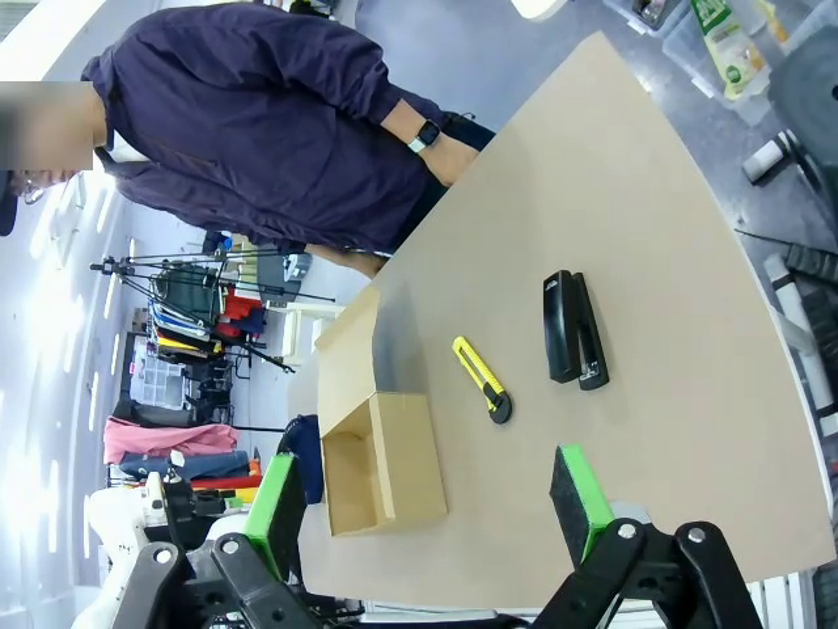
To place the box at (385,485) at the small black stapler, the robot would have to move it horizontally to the right in the image.
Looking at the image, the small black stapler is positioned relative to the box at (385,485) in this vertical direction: up.
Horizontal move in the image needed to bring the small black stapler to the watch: left.
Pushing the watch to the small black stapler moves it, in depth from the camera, closer
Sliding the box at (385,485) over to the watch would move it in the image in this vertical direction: up.
